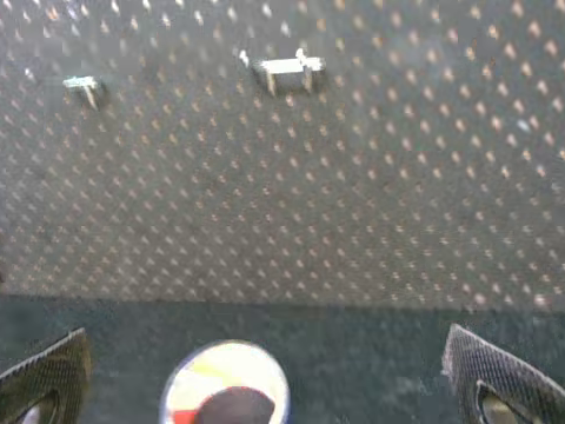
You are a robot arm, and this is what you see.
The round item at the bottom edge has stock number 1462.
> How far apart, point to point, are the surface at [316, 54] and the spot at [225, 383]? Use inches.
10.6 inches
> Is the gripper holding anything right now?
No, nothing is visibly gripped between the two fingers.
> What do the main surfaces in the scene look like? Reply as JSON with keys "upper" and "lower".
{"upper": "grey with a regular pattern of small light specks", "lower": "plain dark strip"}
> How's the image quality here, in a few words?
Soft and blurry, low detail.
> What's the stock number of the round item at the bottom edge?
The round item's stock number is 1462.
